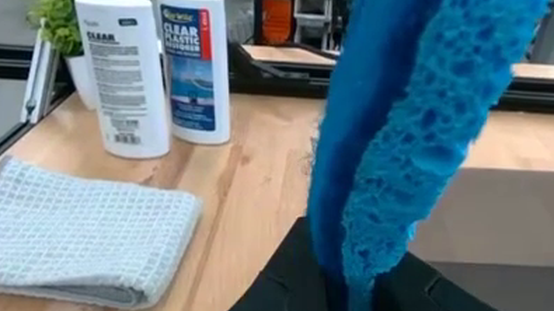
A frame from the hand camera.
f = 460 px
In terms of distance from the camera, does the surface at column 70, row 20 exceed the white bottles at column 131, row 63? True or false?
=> true
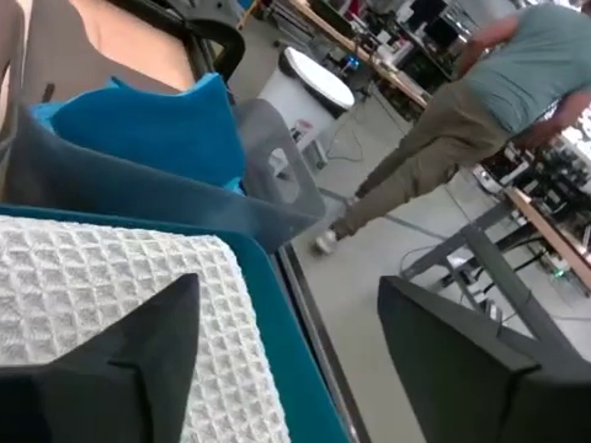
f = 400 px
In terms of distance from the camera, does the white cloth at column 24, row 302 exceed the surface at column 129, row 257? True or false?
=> false
